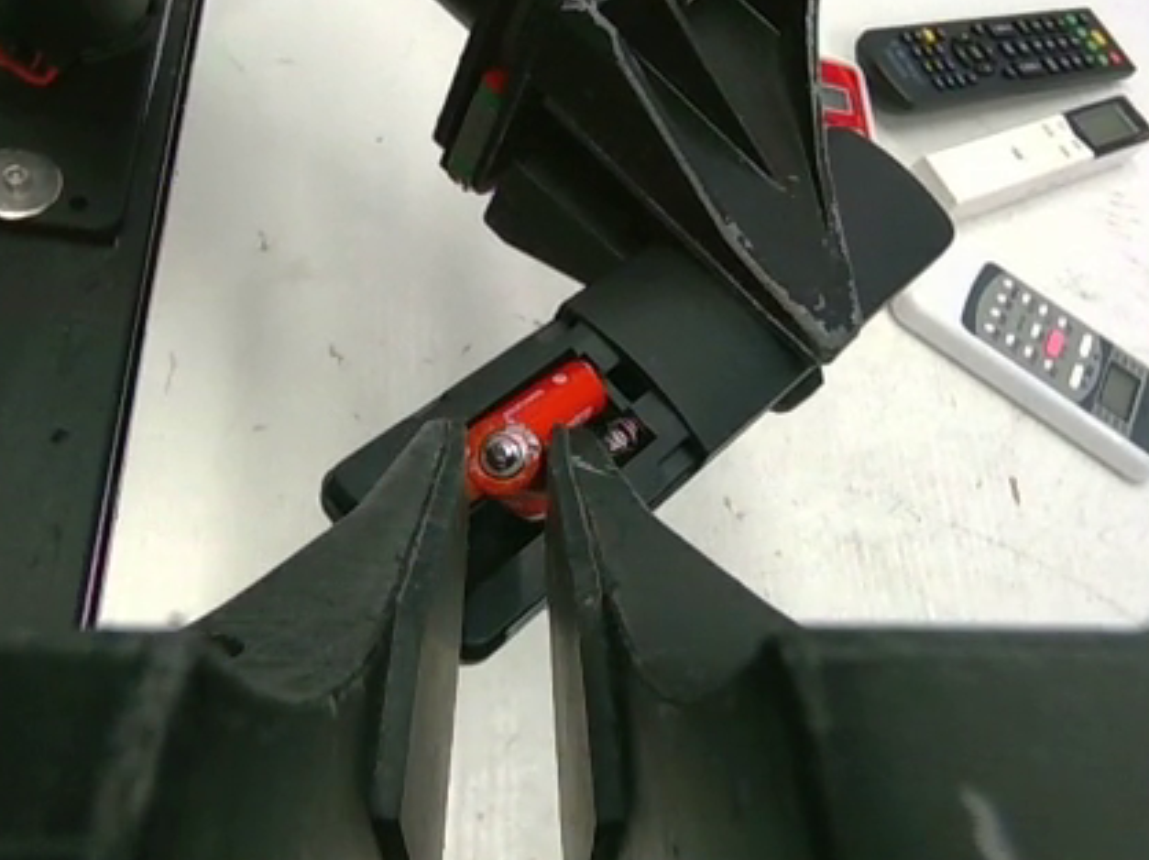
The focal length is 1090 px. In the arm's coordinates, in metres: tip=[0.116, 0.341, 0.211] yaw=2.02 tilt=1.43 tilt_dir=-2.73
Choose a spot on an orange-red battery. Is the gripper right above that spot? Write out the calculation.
Orange-red battery: pixel (509, 440)
Where the gripper would land: (327, 745)
Error right in the picture ≈ 0.005 m
Error up in the picture ≈ 0.011 m
Picture right, in the arm's axes = (cos(yaw), sin(yaw)) = (cos(2.02), sin(2.02)) = (-0.434, 0.901)
Picture up, in the arm's axes = (-sin(yaw), cos(yaw)) = (-0.901, -0.434)
Move = error right × picture right + error up × picture up = 0.005 × (-0.434, 0.901) + 0.011 × (-0.901, -0.434) = (-0.012, 0.000) m
Target = tip + move = (0.116, 0.341) + (-0.012, 0.000) = (0.104, 0.341) m
Distance to move = √((-0.012)² + 0.000²) = 0.012 m
Lined up (within 0.02 m)? 0.012 < 0.02, so yes
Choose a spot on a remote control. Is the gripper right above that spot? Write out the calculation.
Remote control: pixel (924, 64)
Where the gripper would land: (327, 745)
Error right in the picture ≈ 0.254 m
Error up in the picture ≈ 0.319 m
Picture right, in the arm's axes = (cos(yaw), sin(yaw)) = (cos(2.02), sin(2.02)) = (-0.434, 0.901)
Picture up, in the arm's axes = (-sin(yaw), cos(yaw)) = (-0.901, -0.434)
Move = error right × picture right + error up × picture up = 0.254 × (-0.434, 0.901) + 0.319 × (-0.901, -0.434) = (-0.398, 0.090) m
Target = tip + move = (0.116, 0.341) + (-0.398, 0.090) = (-0.282, 0.431) m
Distance to move = √((-0.398)² + 0.090²) = 0.408 m
Lined up (within 0.02 m)? 0.408 ≥ 0.02, so no
